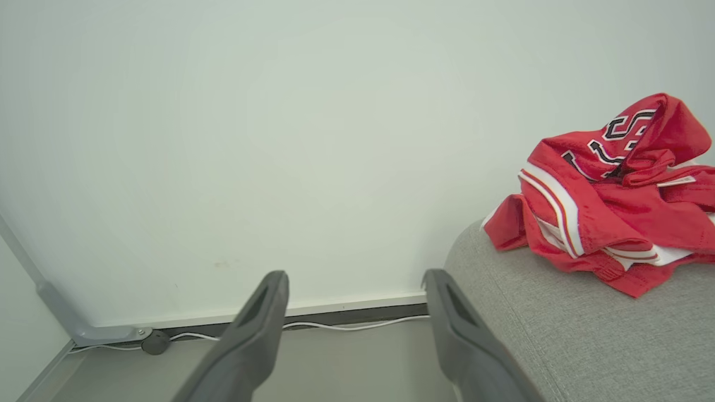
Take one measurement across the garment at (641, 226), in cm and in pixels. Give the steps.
Real span ~ 14.7 cm
Edge pixels: (619, 115), (653, 287)
Span in the image = sqrt((653 - 619)**2 + (287 - 115)**2) = 175 px
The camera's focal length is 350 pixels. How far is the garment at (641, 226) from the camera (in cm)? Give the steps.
Distance = focal length * real span / span in the image = 350 * 14.7 / 175 = 29.4 cm
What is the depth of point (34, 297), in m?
0.667
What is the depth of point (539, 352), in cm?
27.4
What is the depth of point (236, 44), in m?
0.489
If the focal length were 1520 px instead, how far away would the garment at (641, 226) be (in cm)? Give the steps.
Distance = focal length * real span / span in the image = 1520 * 14.7 / 175 = 127.7 cm
